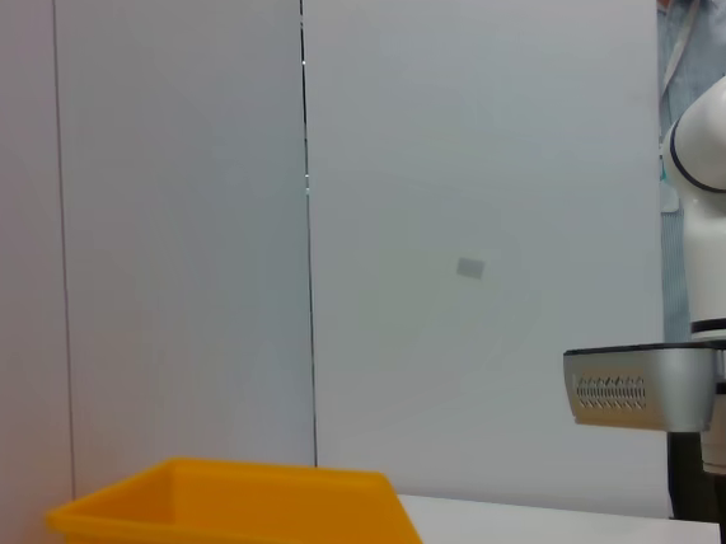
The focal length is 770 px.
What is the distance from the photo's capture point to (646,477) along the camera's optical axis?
2.742ft

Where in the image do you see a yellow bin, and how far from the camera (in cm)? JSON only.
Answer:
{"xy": [239, 516], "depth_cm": 59.3}

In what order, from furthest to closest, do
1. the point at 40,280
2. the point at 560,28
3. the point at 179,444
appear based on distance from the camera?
the point at 560,28 → the point at 179,444 → the point at 40,280

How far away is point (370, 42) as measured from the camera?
899 millimetres

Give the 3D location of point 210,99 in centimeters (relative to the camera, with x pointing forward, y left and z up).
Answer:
(74.8, 14.6, 16.6)

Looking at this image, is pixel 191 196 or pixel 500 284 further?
pixel 500 284

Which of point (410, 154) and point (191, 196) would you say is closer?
point (191, 196)

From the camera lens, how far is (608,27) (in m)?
0.825

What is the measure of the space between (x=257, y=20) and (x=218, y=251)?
0.877 ft

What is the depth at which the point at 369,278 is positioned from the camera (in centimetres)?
91.2

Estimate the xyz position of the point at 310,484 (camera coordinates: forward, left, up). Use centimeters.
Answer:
(57.1, 3.8, -15.7)

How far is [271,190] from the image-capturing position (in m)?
0.859

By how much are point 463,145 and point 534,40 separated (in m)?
0.135

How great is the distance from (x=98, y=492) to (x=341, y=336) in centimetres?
42.0

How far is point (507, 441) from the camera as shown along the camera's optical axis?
2.863 feet

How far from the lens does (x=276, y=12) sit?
0.882 m

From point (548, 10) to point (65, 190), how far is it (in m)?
0.546

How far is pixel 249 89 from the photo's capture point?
2.683ft
